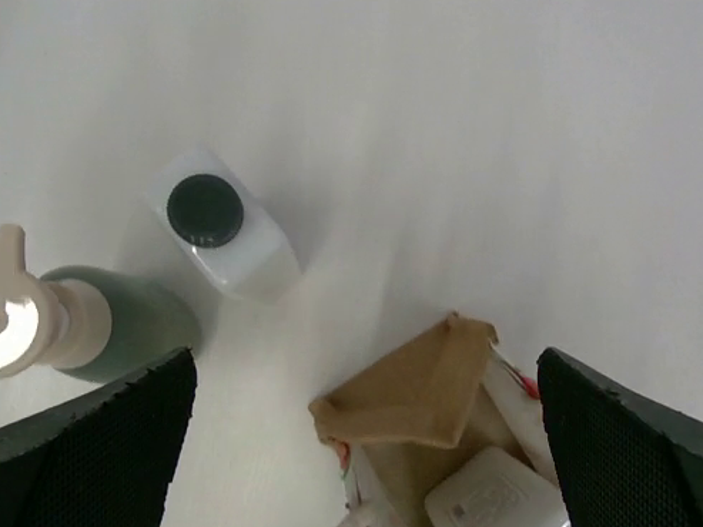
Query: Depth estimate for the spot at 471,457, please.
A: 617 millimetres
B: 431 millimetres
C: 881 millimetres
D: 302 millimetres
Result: B
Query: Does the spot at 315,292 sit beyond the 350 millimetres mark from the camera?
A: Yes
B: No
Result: A
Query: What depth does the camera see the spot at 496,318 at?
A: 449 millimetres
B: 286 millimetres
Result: A
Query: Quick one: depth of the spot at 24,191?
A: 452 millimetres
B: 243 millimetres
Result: A
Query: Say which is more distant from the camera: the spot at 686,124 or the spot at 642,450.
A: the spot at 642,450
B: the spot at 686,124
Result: B
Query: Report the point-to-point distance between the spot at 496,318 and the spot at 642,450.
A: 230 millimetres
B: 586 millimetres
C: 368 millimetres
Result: C
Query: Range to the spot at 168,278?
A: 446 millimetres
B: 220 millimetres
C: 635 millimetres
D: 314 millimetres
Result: A
